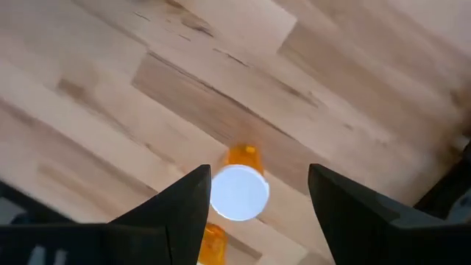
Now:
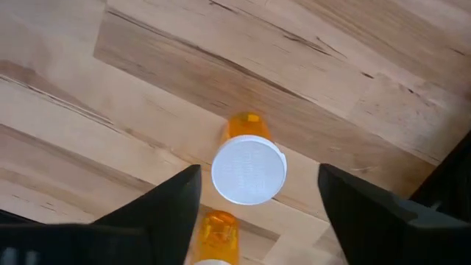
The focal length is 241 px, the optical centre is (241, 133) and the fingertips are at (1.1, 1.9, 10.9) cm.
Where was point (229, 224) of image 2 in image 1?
[219, 237]
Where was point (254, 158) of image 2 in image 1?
[244, 184]
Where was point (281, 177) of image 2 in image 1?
[262, 201]
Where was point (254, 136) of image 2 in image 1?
[246, 166]
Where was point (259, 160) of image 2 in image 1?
[248, 186]
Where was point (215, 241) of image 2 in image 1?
[204, 250]
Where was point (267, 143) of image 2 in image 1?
[256, 173]
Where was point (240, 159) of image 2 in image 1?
[233, 183]
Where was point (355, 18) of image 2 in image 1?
[342, 82]
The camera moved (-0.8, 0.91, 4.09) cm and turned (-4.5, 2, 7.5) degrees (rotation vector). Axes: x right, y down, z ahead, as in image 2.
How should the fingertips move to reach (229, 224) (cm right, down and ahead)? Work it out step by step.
Match in image 1: (219, 237)
Lens distortion: small
With the camera's turn undone = (219, 237) rotated by (4.5, -2, -7.5) degrees = (223, 218)
Shift in x = 223 − 229 = -6 px, too small to triangulate
Depth ≈ 23.0 cm
Right of the camera = (x − centre x) × depth / focal length = (229 − 241) × 23.0 / 241 = -1.1 cm
Down from the camera = (y − centre y) × depth / focal length = (224 − 133) × 23.0 / 241 = 8.7 cm
From the fingertips = (right, down, depth) − fingertips = (-1.1, 8.7, 23.0) − (1.1, 1.9, 10.9) = (-2.2, 6.8, 12.1) cm
Between the fingers? no
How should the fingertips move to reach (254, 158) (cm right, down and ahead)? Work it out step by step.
Match in image 1: (244, 184)
Lens distortion: small
With the camera's turn undone = (244, 184) rotated by (4.5, -2, -7.5) degrees = (241, 164)
Shift in x = 241 − 254 = -13 px
Pixels from centre = 241 − 241 = 0 px
Depth = (focal length × move right − pixels from centre × move ahead) / shift = (241 × (-0.8) − 0 × 4.09) / (-13) = (-192.8 − 0) / (-13) = -192.8 / (-13) = 14.8 cm
Right of the camera = (x − centre x) × depth / focal length = (254 − 241) × 14.8 / 241 = 0.8 cm
Down from the camera = (y − centre y) × depth / focal length = (158 − 133) × 14.8 / 241 = 1.5 cm
From the fingertips = (right, down, depth) − fingertips = (0.8, 1.5, 14.8) − (1.1, 1.9, 10.9) = (-0.3, -0.4, 3.9) cm
Between the fingers? no
